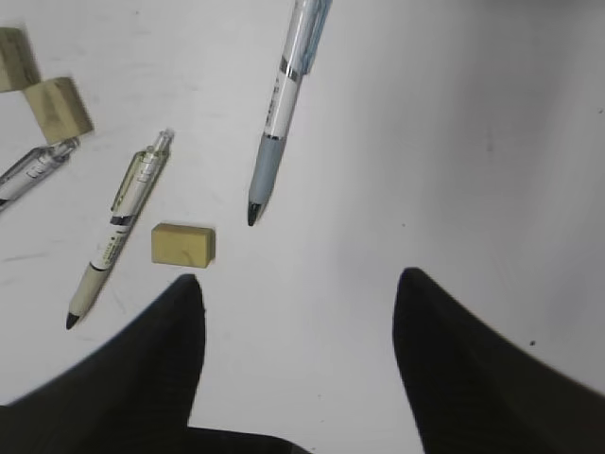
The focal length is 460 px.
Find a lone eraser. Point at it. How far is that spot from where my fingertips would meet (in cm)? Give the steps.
Where the fingertips would meet: pixel (300, 306), depth ≈ 12.1 cm
Lone eraser: pixel (183, 243), depth ≈ 26.5 cm
Ahead = object depth - fingertip depth = 26.5 - 12.1 = 14.4 cm
Right of the fingertips ≈ -6.8 cm
Down from the fingertips ≈ -0.6 cm
Total distance = √(ahead² + right² + down²) = √(14.4² + (-6.8)² + (-0.6)²) = 15.9 cm
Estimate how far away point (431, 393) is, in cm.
9.4
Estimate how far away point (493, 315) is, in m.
0.276
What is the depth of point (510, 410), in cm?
6.4
